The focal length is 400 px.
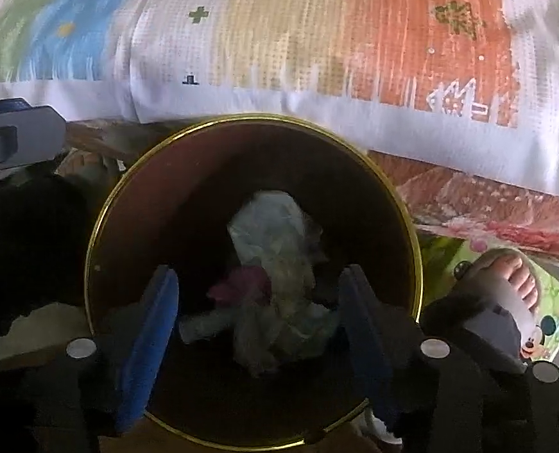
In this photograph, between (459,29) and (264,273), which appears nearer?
(459,29)

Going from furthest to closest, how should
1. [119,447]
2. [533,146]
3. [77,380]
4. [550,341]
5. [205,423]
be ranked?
[550,341], [119,447], [205,423], [533,146], [77,380]

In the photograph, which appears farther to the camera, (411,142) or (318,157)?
(318,157)

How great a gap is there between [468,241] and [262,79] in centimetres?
38.6

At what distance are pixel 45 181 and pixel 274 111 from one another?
329 millimetres

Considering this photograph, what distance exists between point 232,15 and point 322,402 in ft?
0.979

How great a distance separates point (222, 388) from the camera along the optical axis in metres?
0.346

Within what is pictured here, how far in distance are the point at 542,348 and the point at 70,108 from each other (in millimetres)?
630

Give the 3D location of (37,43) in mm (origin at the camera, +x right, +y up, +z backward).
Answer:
(-235, 172, -300)

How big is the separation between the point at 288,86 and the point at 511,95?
0.519 feet

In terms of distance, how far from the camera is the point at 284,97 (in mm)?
269

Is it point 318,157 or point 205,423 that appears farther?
point 318,157

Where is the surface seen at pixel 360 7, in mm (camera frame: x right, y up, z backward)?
(59, 152, -243)

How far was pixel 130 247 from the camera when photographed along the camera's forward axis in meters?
0.330

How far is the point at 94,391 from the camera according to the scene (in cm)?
6.9

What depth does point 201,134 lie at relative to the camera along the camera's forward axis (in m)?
0.293

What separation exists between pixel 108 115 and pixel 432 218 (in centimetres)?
30.2

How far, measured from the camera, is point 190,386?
320 millimetres

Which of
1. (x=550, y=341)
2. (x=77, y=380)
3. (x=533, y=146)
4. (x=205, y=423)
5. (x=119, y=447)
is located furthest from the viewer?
(x=550, y=341)

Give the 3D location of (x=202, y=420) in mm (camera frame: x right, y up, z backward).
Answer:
(-55, -147, -268)

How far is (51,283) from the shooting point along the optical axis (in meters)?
0.378

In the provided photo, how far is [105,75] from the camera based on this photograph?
0.940 ft

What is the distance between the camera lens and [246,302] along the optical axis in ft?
1.443
